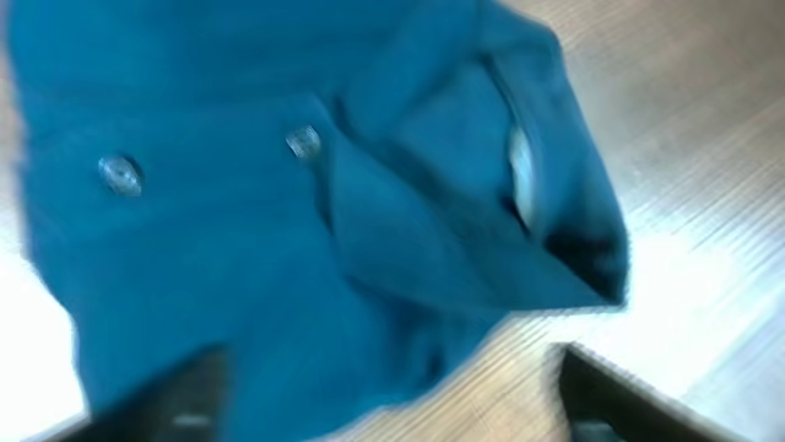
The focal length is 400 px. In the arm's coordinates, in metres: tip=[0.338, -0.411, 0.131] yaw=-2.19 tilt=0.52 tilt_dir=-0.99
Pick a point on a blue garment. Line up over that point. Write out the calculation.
Blue garment: pixel (339, 264)
Going straight down, the gripper lands at: (342, 285)
Error right in the picture ~ -0.001 m
Error up in the picture ~ 0.012 m
Picture right, in the arm's axes = (cos(yaw), sin(yaw)) = (cos(-2.19), sin(-2.19)) = (-0.580, -0.814)
Picture up, in the arm's axes = (-sin(yaw), cos(yaw)) = (0.814, -0.580)
Move = error right * picture right + error up * picture up = -0.001 * (-0.580, -0.814) + 0.012 * (0.814, -0.580) = (0.010, -0.006) m
Goal = tip + move = (0.338, -0.411) + (0.010, -0.006) = (0.348, -0.417) m
Length of the move = sqrt(0.010**2 + (-0.006)**2) = 0.012 m
Already lined up (within 0.02 m)? 0.012 < 0.02, so yes
